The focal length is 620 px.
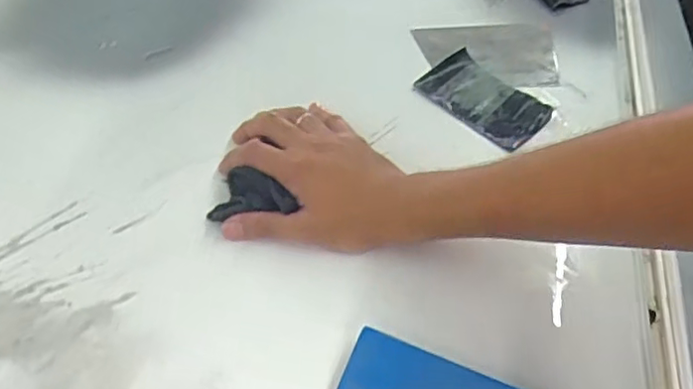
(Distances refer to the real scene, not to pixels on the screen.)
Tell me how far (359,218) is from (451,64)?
214mm

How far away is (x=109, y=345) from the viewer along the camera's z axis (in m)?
0.428

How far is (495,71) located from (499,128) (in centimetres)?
7.3

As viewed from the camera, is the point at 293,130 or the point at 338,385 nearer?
the point at 338,385

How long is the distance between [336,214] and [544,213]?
151 mm

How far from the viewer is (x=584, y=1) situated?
685mm

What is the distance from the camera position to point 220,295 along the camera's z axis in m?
0.447

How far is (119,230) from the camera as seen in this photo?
48.0 centimetres

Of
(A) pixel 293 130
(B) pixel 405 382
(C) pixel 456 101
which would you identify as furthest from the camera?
(C) pixel 456 101

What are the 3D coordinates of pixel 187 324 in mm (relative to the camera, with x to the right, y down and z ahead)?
(-111, 91, 433)

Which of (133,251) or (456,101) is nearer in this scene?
(133,251)

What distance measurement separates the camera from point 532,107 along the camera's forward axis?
1.846 ft

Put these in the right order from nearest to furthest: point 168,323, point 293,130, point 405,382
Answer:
point 405,382, point 168,323, point 293,130

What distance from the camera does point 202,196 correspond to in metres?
0.506

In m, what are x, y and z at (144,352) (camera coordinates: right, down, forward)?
(-0.138, 0.108, 0.423)

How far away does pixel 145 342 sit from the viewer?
1.403ft

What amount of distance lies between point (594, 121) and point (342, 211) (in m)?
0.269

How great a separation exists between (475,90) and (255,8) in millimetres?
323

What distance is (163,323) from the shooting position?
435 millimetres

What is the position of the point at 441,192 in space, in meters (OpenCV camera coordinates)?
(0.066, -0.002, 0.435)

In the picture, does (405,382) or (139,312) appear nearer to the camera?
(405,382)

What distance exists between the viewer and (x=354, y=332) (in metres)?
0.434
